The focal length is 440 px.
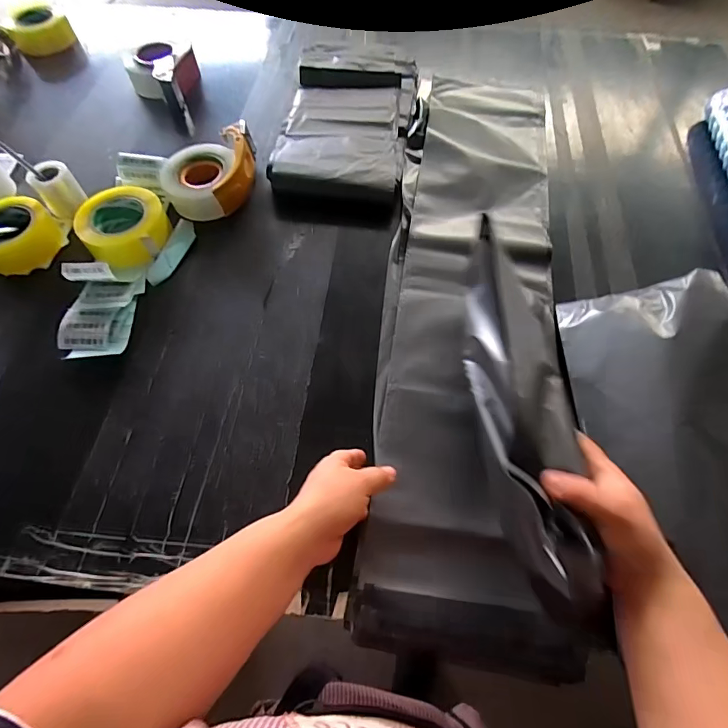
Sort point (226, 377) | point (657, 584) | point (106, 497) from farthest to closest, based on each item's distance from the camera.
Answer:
point (226, 377) > point (106, 497) > point (657, 584)

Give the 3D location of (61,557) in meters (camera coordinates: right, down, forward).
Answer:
(-0.325, 0.208, 0.469)

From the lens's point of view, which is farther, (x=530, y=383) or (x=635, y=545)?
(x=530, y=383)

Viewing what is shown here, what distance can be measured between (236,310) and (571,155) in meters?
0.658

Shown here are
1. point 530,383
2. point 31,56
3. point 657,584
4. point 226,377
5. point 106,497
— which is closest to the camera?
point 657,584

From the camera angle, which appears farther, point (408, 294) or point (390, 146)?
point (390, 146)

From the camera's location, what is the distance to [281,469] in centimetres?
51.4

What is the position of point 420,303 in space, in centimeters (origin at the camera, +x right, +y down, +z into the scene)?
(7.9, -8.4, 60.6)

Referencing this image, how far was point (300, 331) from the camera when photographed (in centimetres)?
60.4

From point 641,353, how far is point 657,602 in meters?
0.291

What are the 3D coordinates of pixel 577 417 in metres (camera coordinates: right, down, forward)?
(0.256, 0.064, 0.523)

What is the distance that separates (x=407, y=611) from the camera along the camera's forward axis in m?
0.434

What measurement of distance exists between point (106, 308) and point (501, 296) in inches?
20.37

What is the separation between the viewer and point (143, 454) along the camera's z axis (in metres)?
0.516

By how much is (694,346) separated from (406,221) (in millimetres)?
418

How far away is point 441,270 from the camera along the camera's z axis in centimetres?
62.3

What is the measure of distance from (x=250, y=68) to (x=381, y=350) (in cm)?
76.4

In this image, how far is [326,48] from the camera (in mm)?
945

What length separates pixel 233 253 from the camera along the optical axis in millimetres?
672

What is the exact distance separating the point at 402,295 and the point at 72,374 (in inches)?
17.66

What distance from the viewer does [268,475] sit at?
510mm

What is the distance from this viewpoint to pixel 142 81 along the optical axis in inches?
34.28

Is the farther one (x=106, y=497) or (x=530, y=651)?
(x=106, y=497)
